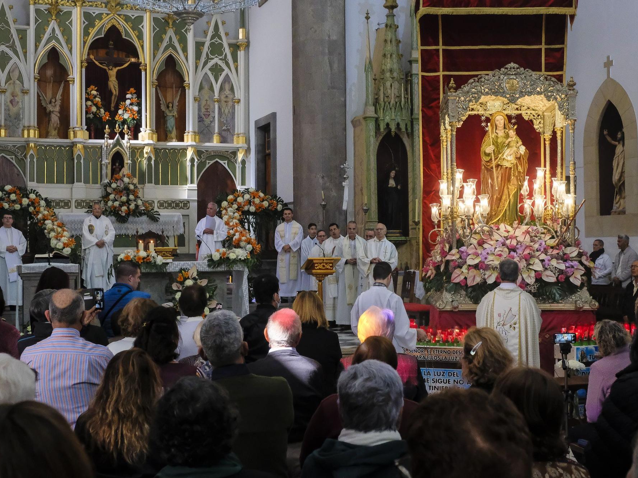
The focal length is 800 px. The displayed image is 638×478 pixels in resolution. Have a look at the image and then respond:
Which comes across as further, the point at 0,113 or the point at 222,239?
the point at 0,113

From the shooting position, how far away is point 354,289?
12922 mm

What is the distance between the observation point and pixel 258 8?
1816 cm

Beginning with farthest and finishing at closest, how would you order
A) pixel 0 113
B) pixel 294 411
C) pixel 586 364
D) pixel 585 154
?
pixel 0 113, pixel 585 154, pixel 586 364, pixel 294 411

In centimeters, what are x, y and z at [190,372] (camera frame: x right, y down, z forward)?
(-58, 60, 362)

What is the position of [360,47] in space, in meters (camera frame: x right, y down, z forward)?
(0.74, -3.40, 14.20)

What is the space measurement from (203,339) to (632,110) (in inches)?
416

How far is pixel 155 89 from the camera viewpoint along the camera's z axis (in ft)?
60.9

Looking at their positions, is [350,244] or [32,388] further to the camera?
[350,244]

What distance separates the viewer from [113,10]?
18077mm

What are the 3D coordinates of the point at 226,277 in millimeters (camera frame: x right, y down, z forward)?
(-1315, 543, 11351)

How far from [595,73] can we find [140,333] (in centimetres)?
1151

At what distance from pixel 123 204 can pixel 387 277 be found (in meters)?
10.7

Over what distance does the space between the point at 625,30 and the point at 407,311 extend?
19.4 feet

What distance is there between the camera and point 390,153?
13563mm

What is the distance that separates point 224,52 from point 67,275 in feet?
44.7

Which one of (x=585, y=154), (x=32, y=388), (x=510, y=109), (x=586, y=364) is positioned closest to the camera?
(x=32, y=388)

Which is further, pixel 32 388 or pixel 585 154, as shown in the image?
pixel 585 154

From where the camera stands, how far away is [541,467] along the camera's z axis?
2.50m

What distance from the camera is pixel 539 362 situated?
22.5ft

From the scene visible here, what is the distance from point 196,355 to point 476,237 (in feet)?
18.0

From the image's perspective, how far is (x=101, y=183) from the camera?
17546 millimetres

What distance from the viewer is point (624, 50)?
1244 cm
